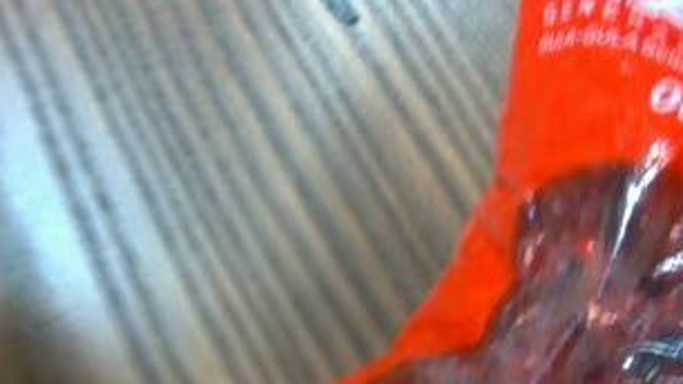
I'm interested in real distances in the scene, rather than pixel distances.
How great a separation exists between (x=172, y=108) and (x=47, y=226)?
49 mm

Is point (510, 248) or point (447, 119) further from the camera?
point (447, 119)

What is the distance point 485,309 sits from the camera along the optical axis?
148mm

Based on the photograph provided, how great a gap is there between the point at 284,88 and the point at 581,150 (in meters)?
0.08

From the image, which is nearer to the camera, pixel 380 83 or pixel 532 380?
pixel 532 380

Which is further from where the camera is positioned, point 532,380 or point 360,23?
point 360,23

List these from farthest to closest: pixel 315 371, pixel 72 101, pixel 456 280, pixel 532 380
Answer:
1. pixel 72 101
2. pixel 315 371
3. pixel 456 280
4. pixel 532 380

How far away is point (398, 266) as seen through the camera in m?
0.18

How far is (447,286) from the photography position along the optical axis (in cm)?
16.3

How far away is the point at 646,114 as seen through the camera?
0.451 feet

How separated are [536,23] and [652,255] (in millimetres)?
52

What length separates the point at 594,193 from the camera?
14.0 centimetres

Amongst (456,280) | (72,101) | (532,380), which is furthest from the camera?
(72,101)

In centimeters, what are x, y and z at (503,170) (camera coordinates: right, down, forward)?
(3.5, -0.4, 15.7)

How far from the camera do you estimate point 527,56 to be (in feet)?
0.49

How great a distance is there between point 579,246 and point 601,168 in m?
0.02

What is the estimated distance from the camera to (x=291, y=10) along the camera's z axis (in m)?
0.20

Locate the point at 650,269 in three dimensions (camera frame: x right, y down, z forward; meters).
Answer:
(0.059, 0.015, 0.135)

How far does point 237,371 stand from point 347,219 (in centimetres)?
4.8

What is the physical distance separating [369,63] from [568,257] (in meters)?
0.08

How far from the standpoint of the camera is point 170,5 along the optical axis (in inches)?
8.06

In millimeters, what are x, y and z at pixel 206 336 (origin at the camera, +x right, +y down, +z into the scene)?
(-35, 38, 188)

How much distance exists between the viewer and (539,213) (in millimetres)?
145
